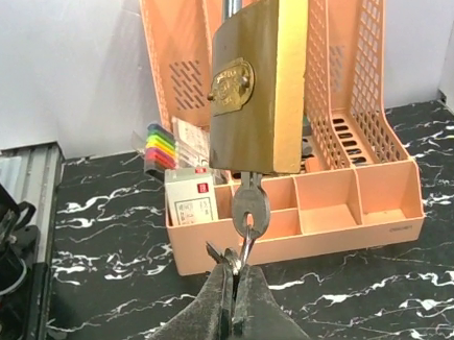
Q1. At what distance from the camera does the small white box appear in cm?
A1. 52.7 cm

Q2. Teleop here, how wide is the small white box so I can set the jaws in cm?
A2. 5.4 cm

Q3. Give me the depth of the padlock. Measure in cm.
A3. 11.4 cm

